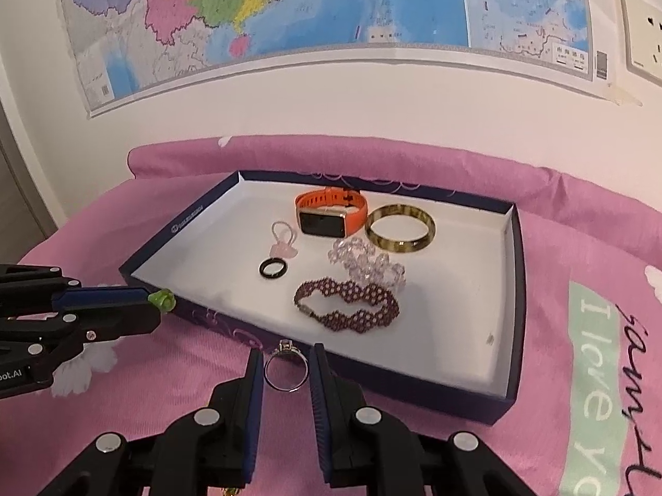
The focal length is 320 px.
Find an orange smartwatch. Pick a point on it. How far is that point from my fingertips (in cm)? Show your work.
Where the fingertips would meet: pixel (286, 365), depth ≈ 12.9 cm
Orange smartwatch: pixel (333, 224), depth ≈ 26.2 cm
Ahead = object depth - fingertip depth = 26.2 - 12.9 = 13.3 cm
Right of the fingertips ≈ 4.0 cm
Down from the fingertips ≈ -8.1 cm
Total distance = √(ahead² + right² + down²) = √(13.3² + 4.0² + (-8.1)²) = 16.1 cm
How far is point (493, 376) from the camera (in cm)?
15.1
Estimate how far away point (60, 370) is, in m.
0.215
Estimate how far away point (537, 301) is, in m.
0.177
